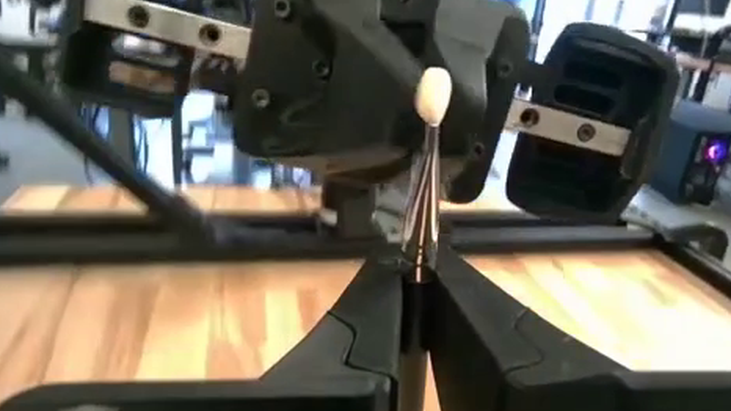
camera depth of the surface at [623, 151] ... 6.7 in
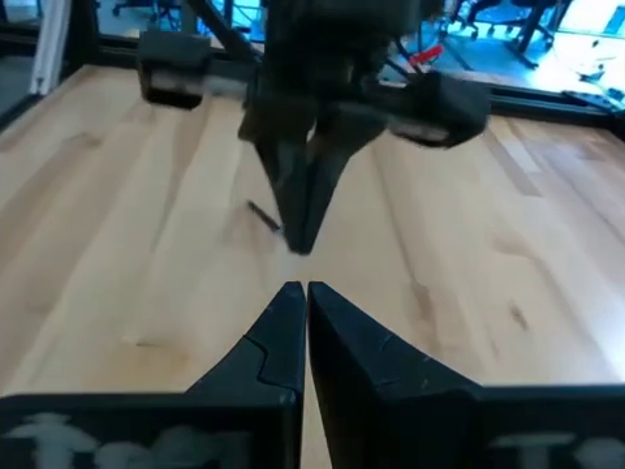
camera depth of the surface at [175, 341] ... 9.5 in
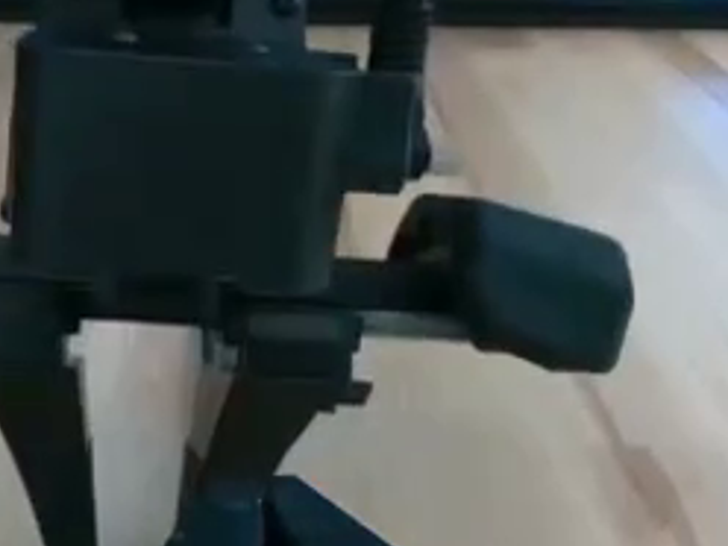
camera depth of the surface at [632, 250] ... 15.1 in
